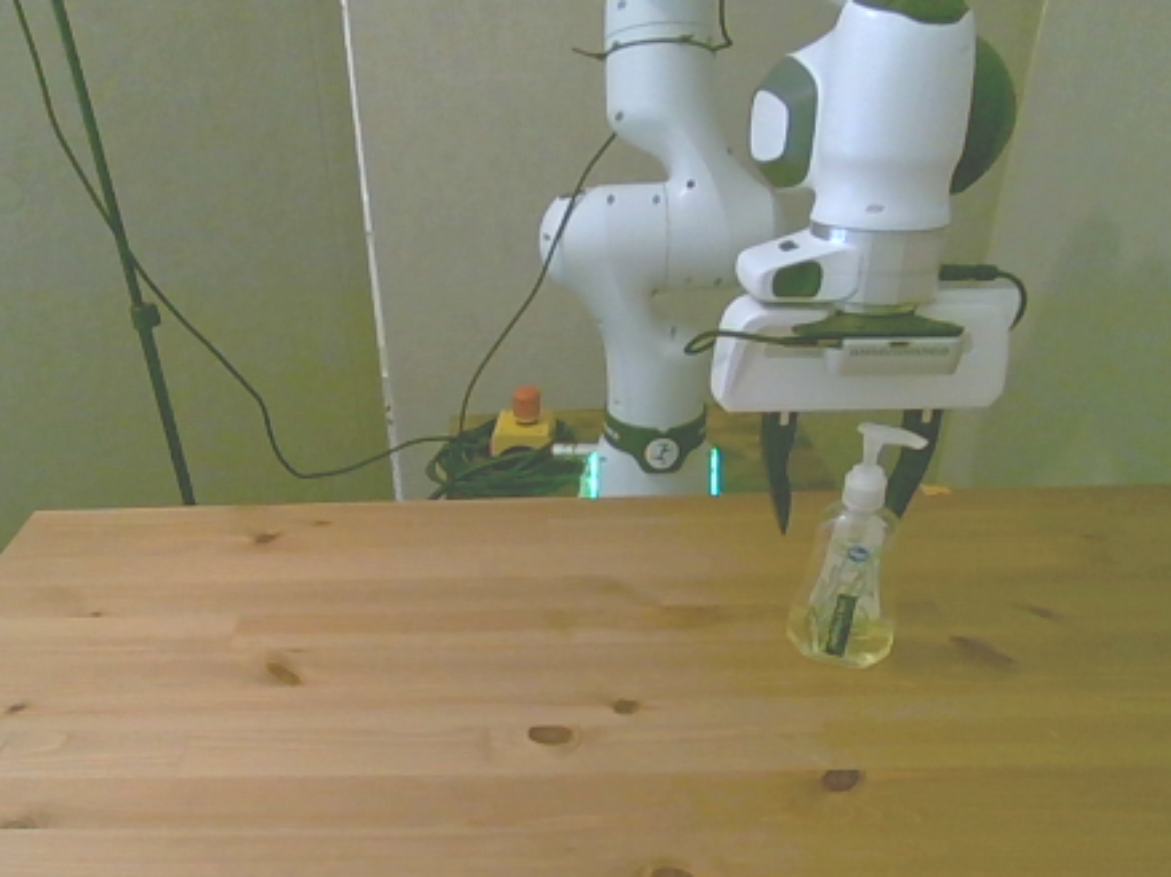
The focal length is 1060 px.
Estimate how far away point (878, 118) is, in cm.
62.1
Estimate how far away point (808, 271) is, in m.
0.666
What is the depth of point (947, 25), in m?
0.599
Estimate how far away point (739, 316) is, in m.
0.693
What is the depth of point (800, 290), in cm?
67.3
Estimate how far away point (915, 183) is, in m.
0.635
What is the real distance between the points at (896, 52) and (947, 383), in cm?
21.7
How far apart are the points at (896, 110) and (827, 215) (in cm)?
7.2
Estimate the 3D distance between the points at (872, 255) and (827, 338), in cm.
6.6
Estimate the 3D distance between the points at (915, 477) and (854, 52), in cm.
28.7
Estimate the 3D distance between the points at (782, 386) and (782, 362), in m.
0.017
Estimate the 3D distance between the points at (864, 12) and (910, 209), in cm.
11.5
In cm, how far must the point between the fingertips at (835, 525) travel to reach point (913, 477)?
6.4
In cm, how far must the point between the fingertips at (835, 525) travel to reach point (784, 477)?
6.4
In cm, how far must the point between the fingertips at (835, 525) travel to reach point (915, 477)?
6.6
